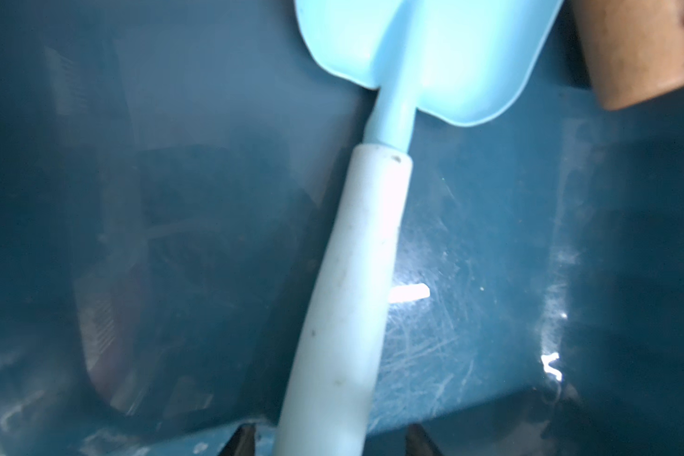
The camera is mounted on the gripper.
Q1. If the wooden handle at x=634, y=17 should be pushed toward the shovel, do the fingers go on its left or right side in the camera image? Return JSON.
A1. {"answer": "right"}

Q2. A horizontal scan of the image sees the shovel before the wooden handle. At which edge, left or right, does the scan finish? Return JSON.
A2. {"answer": "right"}

